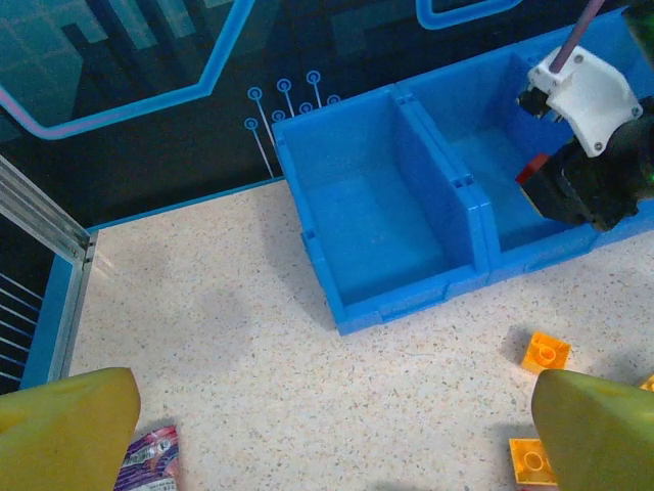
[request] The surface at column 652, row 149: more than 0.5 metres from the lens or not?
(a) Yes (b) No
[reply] b
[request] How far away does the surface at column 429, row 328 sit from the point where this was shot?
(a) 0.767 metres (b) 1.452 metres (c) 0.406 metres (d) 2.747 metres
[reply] c
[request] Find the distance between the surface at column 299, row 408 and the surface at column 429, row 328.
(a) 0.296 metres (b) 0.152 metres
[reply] b
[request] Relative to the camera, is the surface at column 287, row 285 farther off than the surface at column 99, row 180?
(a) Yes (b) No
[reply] b
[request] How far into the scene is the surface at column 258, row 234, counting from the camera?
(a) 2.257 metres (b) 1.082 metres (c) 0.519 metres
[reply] c
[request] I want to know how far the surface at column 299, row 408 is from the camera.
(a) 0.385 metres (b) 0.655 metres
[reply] a
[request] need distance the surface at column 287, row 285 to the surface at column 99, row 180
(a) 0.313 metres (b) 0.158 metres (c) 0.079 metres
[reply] a
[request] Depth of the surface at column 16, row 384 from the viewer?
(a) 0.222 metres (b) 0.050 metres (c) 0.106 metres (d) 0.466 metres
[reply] d
